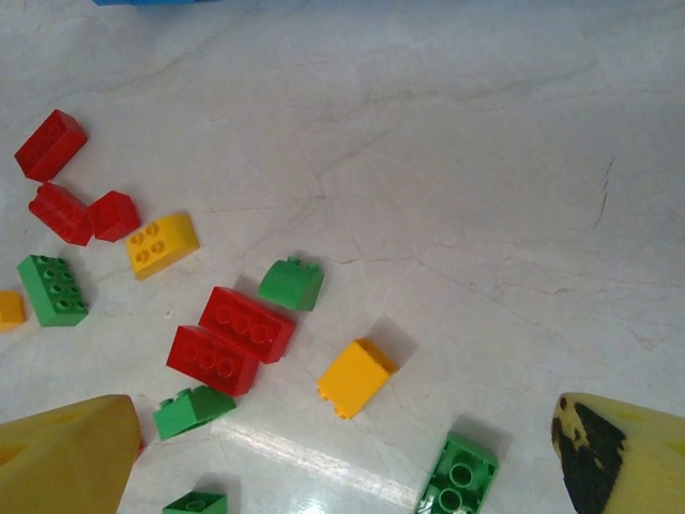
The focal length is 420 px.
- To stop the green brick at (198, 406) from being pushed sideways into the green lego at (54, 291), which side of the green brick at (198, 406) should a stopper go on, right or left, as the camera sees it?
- Left.
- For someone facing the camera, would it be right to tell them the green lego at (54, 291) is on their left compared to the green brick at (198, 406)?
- No.
